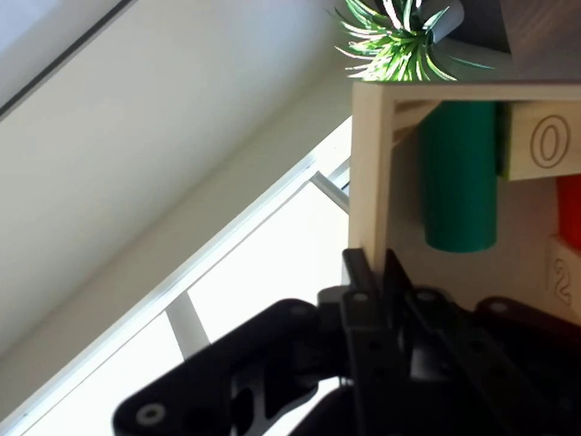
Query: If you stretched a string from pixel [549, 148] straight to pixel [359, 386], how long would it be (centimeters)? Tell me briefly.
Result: Measured in 3D, the distance from pixel [549, 148] to pixel [359, 386] is 13.8 cm.
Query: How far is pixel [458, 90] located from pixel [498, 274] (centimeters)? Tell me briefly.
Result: The distance of pixel [458, 90] from pixel [498, 274] is about 11.9 cm.
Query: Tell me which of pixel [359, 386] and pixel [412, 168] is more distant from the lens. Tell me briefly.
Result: Of the pair pixel [359, 386] and pixel [412, 168], the one farther out is pixel [412, 168].
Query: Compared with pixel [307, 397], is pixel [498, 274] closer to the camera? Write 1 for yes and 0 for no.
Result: 0
